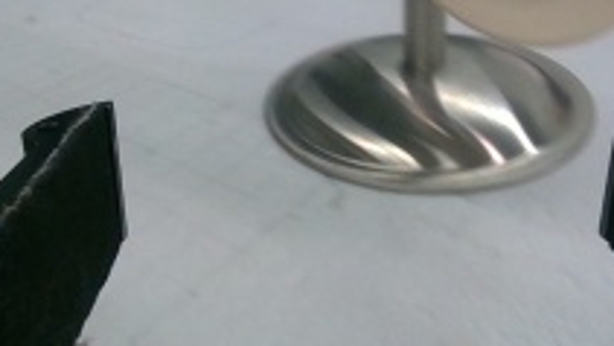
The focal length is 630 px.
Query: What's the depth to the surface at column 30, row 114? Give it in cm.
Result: I'd estimate 31.2 cm.
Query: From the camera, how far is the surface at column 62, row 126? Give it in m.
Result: About 0.085 m from the camera.
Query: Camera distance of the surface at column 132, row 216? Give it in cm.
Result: Estimated at 24.0 cm.
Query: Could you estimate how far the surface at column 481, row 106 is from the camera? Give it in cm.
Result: It's roughly 26.2 cm from the lens.
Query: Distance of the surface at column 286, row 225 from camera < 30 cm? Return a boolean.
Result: True
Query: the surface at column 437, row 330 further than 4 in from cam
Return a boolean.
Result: True
